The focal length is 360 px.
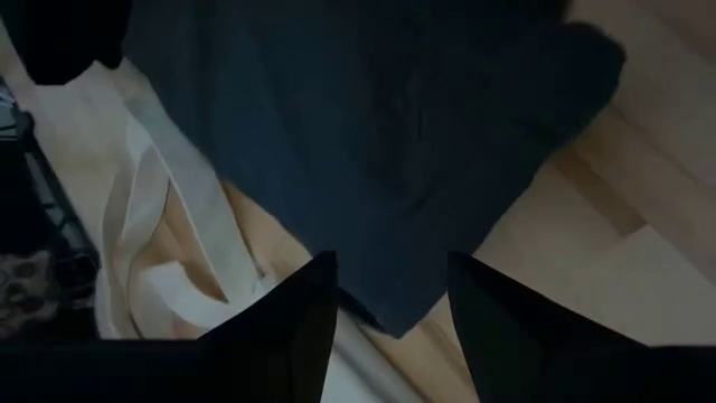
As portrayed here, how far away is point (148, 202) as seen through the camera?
379 millimetres

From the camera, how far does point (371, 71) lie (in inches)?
8.80

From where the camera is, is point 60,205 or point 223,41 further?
point 60,205

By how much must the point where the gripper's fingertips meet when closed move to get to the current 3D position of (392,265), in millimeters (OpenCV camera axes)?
(9, 21, 126)

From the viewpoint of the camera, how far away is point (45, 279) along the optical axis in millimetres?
439

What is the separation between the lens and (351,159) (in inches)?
9.39

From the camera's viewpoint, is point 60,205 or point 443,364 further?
point 60,205

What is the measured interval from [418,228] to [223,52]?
204 mm

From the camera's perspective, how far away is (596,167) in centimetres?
18.9

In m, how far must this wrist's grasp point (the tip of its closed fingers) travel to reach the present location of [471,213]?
0.11

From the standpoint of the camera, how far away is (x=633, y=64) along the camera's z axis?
0.18 meters

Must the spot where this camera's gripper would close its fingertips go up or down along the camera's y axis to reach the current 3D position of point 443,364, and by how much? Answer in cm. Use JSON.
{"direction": "down", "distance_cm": 8.7}

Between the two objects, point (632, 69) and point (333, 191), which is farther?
point (333, 191)

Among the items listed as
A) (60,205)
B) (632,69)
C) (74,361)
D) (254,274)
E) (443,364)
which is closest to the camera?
(74,361)

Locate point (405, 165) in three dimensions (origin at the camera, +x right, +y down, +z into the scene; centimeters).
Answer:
(2.7, -2.4, 22.1)

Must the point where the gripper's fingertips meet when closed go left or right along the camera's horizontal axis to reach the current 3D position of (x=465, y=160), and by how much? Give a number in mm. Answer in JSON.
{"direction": "right", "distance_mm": 48}

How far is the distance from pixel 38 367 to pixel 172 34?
33.4 centimetres

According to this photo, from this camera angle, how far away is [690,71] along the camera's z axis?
0.546 feet

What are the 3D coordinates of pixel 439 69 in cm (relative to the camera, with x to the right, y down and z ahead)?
(4.4, -7.5, 20.6)

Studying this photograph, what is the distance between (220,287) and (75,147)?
1.066 feet

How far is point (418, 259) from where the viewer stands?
0.744 ft

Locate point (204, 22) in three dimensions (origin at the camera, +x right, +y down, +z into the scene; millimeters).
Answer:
(-124, -143, 287)

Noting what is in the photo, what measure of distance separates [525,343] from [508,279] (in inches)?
0.86

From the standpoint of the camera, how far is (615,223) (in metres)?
0.19

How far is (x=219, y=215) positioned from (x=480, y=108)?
0.753 ft

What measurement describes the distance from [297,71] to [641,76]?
0.20 meters

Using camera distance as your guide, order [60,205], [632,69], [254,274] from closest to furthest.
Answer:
[632,69], [254,274], [60,205]
